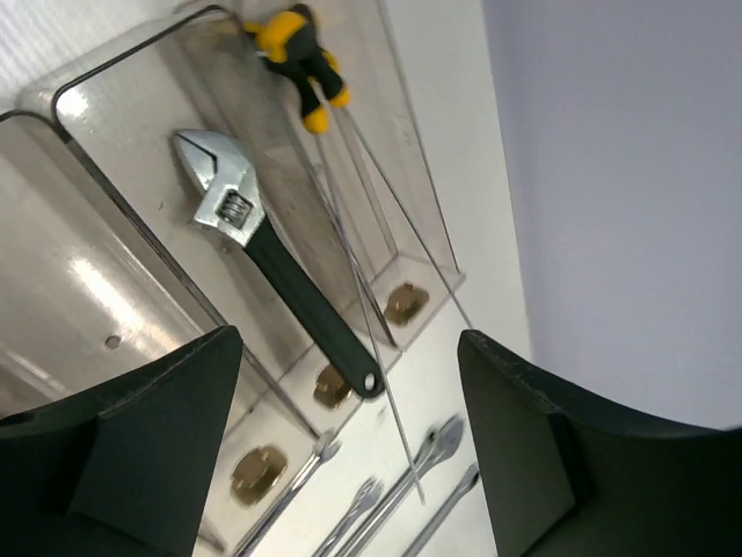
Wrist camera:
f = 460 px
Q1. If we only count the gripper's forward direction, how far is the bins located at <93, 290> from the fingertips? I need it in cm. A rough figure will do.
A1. 5 cm

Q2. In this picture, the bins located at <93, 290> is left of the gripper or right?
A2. Left

